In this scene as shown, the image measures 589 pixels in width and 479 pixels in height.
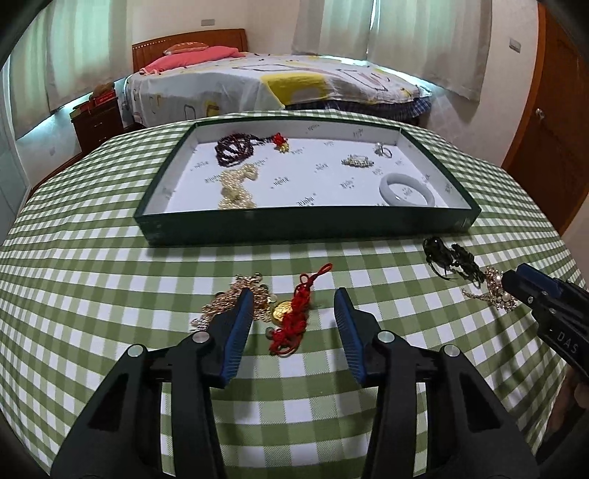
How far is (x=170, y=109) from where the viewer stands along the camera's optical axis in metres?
0.794

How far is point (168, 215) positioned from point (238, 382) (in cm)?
12.1

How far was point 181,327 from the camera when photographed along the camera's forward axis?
0.419 feet

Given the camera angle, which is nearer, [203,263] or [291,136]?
[203,263]

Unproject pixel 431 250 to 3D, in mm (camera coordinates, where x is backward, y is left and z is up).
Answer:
(-177, -122, -11)

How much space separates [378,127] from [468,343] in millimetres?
324

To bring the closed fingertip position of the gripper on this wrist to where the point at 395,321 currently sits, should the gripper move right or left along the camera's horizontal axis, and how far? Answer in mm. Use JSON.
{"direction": "right", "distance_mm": 70}

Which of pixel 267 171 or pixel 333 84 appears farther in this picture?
pixel 333 84

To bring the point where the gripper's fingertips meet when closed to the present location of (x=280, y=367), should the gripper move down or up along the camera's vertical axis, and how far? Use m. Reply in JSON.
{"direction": "down", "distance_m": 0.041}

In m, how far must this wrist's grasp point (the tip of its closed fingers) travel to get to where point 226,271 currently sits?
0.060

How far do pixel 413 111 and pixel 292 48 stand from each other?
138.7cm

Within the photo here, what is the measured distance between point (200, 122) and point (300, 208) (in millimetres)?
243

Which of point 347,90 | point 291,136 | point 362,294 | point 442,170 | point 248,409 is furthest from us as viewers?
point 347,90

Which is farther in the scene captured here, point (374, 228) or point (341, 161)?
point (341, 161)

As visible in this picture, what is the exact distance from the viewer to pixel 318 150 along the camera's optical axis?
0.970 ft

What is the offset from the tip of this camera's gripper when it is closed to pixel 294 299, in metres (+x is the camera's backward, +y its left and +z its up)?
(-0.002, 0.000, -0.002)

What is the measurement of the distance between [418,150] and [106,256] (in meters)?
0.409

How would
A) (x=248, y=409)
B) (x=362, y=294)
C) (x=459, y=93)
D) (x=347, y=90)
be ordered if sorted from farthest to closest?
(x=459, y=93) → (x=347, y=90) → (x=362, y=294) → (x=248, y=409)

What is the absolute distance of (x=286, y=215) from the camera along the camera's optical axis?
160 millimetres

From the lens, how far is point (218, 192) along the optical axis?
0.221 metres

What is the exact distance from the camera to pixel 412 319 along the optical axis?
0.461 ft

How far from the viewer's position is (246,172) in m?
0.240

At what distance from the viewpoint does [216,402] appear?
9.8 centimetres

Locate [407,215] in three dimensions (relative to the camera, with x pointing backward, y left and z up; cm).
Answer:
(-17.3, -9.4, 1.9)

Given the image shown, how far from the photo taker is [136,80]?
1.097 m

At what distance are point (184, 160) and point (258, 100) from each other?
31.0 cm

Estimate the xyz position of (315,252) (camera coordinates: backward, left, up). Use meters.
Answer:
(-0.178, -0.016, -0.011)
